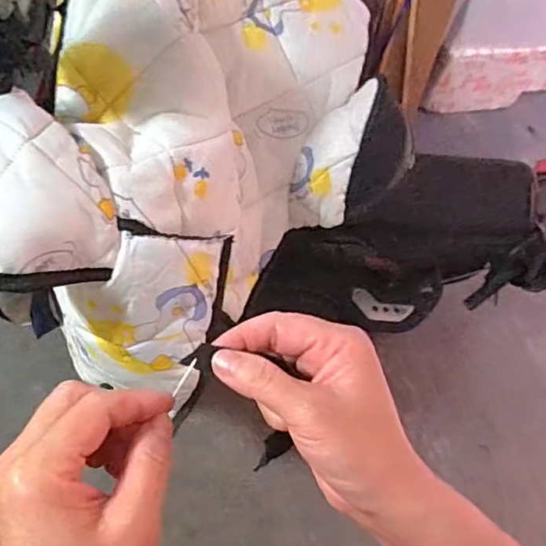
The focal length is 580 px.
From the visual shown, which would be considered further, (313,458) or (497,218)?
(497,218)

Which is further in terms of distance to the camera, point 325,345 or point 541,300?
point 541,300

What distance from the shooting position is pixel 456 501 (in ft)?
1.006

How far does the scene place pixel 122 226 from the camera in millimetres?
638

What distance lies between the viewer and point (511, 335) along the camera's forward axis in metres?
1.697

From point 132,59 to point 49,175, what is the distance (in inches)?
9.40

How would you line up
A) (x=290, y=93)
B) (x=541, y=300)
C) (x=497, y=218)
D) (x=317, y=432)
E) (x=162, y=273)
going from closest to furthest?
(x=317, y=432) < (x=162, y=273) < (x=290, y=93) < (x=497, y=218) < (x=541, y=300)

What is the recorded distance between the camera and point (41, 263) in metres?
0.572

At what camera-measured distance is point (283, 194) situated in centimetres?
95.5

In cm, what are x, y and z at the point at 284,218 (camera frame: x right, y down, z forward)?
(1.3, -8.7, 97.0)

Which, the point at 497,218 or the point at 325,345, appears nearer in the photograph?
the point at 325,345

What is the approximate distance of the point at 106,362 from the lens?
2.560 feet

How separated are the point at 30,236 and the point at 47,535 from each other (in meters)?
0.397

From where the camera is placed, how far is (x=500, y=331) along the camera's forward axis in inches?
66.45

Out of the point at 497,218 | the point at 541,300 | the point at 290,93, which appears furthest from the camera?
the point at 541,300

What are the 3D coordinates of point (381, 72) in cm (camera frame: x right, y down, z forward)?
(29.6, -56.6, 175.4)

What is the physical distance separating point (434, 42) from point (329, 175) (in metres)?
1.068

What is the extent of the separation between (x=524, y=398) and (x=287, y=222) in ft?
3.419

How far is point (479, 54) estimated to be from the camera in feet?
6.193

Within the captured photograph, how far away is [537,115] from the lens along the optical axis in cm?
212.2

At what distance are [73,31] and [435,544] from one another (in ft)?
2.323

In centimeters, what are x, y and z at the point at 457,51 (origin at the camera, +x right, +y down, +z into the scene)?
(53.1, -64.5, 185.0)

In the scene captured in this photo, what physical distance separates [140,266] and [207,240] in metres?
0.099
